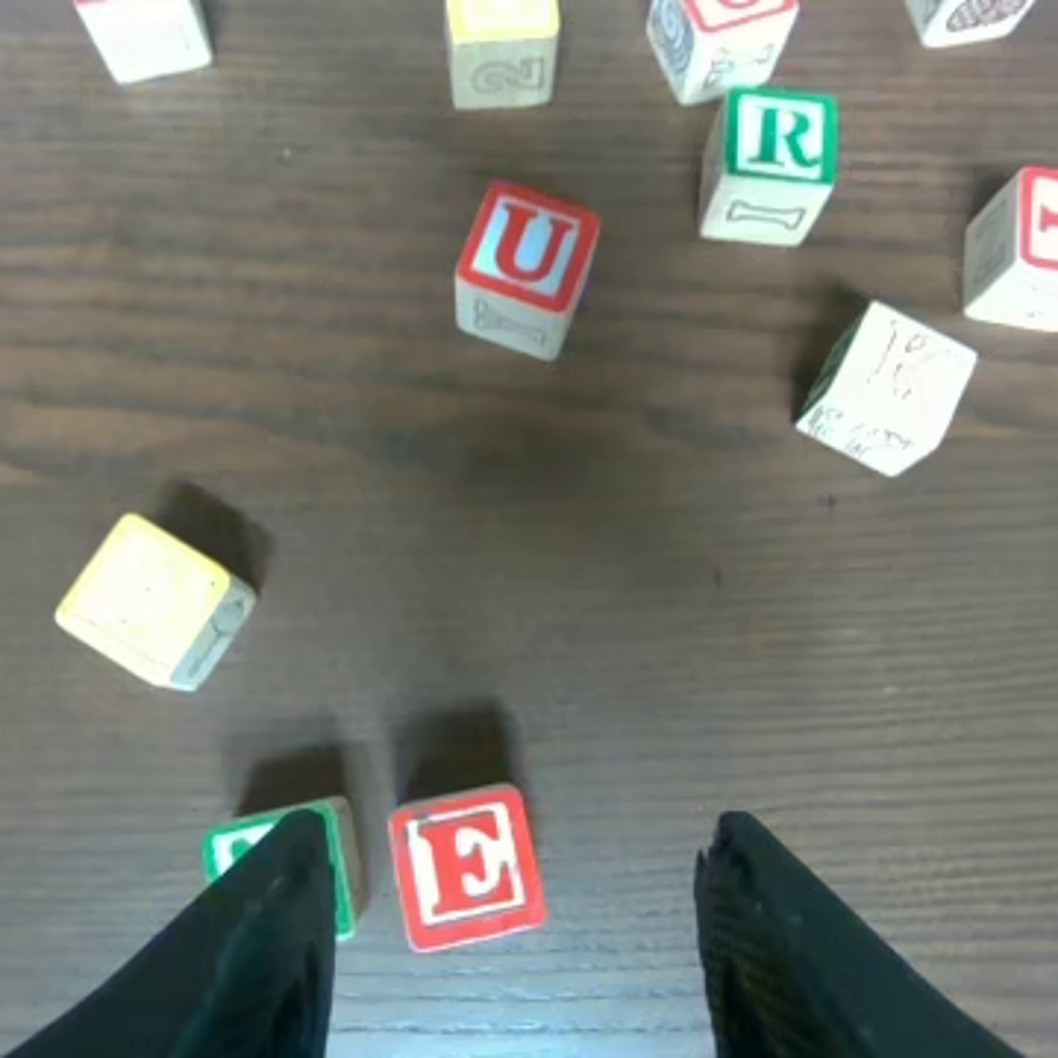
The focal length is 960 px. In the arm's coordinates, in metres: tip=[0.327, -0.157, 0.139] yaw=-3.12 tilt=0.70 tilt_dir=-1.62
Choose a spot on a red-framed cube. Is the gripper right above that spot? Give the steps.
Red-framed cube: pixel (474, 900)
Spot straight below the gripper: (469, 813)
Offset right in the picture ≈ 0.002 m
Offset up in the picture ≈ -0.018 m
Picture right, in the arm's axes = (cos(yaw), sin(yaw)) = (cos(-3.12), sin(-3.12)) = (-1.000, -0.022)
Picture up, in the arm's axes = (-sin(yaw), cos(yaw)) = (0.022, -1.000)
Move = offset right · picture right + offset up · picture up = 0.002 · (-1.000, -0.022) + (-0.018) · (0.022, -1.000) = (-0.002, 0.018) m
Goal = tip + move = (0.327, -0.157) + (-0.002, 0.018) = (0.325, -0.139) m
Distance to move = √((-0.002)² + 0.018²) = 0.018 m
Lined up (within 0.02 m)? 0.018 < 0.02, so yes
